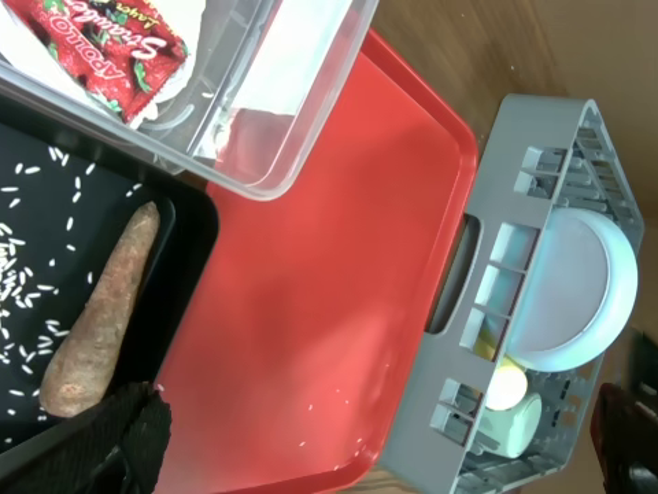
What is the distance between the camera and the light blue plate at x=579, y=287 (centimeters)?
Estimated at 43.0 cm.
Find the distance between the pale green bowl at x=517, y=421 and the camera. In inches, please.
22.5 in.
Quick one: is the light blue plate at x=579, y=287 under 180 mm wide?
Yes
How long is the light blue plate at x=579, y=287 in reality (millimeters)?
Looks like 162 mm.
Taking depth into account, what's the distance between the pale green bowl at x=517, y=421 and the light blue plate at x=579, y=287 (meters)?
Around 0.234 m.
